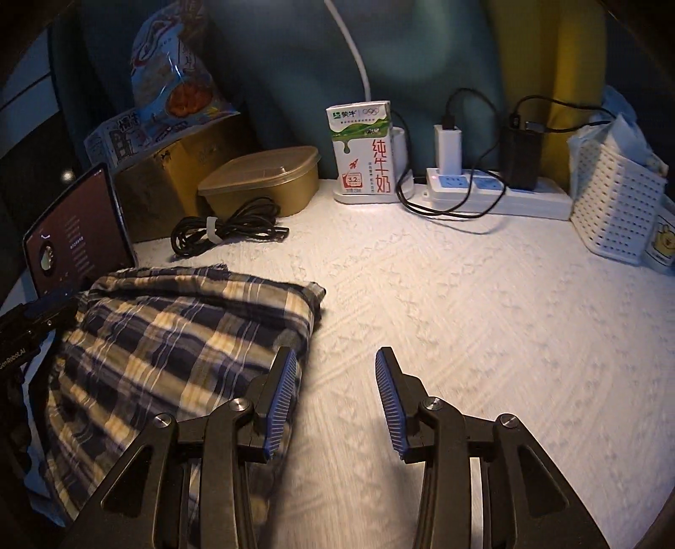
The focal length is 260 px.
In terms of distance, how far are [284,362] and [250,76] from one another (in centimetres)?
38.1

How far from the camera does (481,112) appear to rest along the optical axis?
0.671ft

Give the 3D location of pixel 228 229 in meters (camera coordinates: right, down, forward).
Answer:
(-0.128, -0.071, 0.288)

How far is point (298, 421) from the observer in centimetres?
14.5

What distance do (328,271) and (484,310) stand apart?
0.442 feet

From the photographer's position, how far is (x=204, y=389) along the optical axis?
0.121 metres

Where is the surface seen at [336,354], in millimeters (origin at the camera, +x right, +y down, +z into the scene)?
(1, 44, 173)

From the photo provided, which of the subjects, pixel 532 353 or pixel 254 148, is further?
pixel 254 148

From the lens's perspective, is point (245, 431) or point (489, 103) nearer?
point (245, 431)

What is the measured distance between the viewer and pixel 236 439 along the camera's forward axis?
0.063m

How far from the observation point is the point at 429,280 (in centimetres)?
20.1

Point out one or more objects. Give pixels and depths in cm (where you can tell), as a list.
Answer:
- power strip (485, 190): 23.7 cm
- pants (169, 338): 13.7 cm
- white basket (611, 202)
- milk carton (365, 148): 25.3 cm
- white textured table cover (465, 316): 17.1 cm

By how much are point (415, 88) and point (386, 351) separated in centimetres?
28.0

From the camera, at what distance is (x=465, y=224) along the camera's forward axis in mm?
240

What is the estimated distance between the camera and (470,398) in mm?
131

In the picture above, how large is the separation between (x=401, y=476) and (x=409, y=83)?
13.70 inches

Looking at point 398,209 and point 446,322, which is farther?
point 398,209

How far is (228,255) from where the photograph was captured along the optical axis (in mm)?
279
